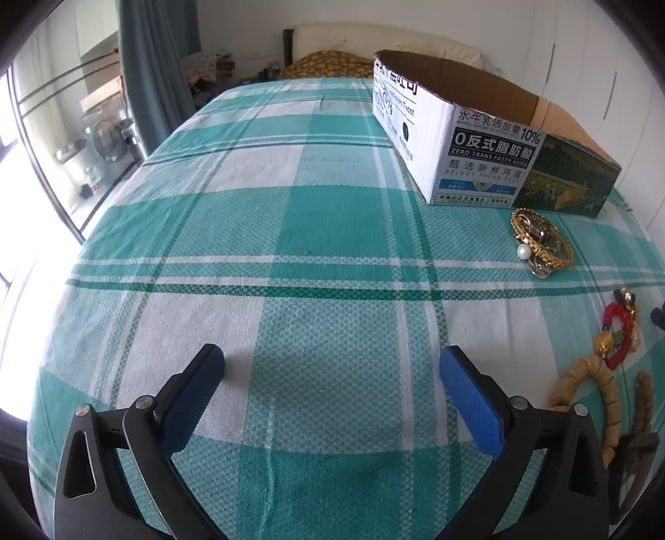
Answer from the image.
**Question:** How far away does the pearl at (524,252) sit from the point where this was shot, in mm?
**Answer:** 142 mm

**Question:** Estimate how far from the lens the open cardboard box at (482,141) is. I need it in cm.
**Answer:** 13.1 cm

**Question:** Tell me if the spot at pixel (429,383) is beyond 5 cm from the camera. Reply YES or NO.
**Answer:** YES

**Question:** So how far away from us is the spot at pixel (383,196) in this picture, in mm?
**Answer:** 181 mm

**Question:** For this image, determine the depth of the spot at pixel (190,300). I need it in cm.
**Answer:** 12.9 cm

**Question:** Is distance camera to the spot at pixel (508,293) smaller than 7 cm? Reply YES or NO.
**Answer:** NO

